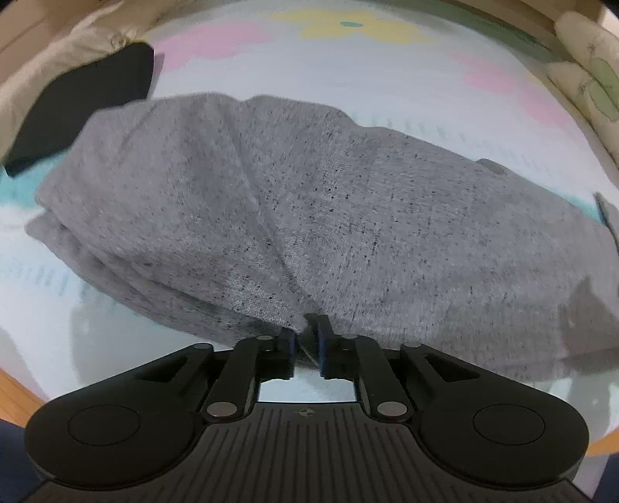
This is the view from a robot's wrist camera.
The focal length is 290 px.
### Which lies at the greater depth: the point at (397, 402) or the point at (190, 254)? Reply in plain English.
The point at (190, 254) lies farther out.

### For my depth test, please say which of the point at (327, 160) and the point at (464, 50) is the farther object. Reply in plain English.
The point at (464, 50) is further away.

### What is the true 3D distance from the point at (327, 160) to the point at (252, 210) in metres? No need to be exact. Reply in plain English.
approx 0.06 metres

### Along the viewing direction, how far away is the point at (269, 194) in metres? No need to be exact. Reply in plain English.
That's 0.17 metres.

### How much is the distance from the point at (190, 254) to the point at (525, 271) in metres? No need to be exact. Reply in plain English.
Straight line: 0.22 metres.

